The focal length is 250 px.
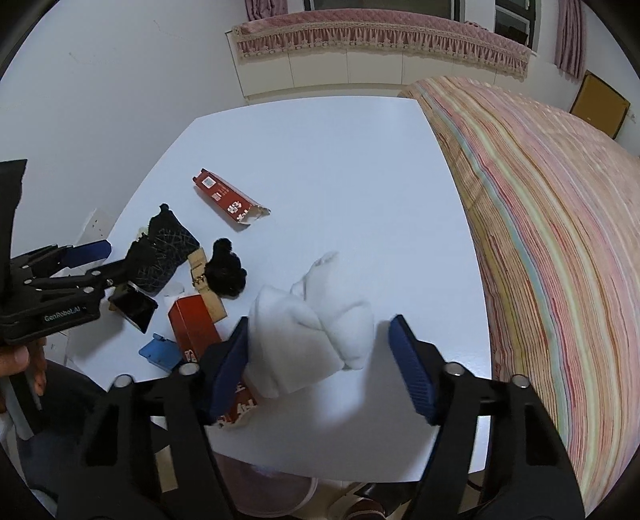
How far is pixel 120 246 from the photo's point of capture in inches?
7.37

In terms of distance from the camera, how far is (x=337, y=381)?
0.113 metres

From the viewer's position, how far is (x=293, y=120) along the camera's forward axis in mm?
256

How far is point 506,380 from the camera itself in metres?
0.218

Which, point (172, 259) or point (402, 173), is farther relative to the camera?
point (402, 173)

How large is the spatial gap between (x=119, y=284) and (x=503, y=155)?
1.871 feet

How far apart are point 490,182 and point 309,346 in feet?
1.346

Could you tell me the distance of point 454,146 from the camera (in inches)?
16.42

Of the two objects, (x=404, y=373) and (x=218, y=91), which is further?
(x=218, y=91)

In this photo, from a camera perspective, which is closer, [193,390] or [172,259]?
[193,390]

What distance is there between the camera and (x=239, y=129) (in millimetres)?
265

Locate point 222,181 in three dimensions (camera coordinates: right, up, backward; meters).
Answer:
(-0.080, 0.064, -0.185)

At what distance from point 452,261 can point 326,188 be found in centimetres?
10.6

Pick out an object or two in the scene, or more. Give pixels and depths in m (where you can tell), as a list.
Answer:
- tissue wad [312, 324]: 0.104 m
- striped pink bedspread [560, 240]

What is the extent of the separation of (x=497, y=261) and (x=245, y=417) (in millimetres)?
349

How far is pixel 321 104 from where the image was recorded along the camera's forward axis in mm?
274

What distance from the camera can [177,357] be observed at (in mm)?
117

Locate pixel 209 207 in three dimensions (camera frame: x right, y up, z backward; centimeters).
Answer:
(-9.3, 4.4, -19.2)
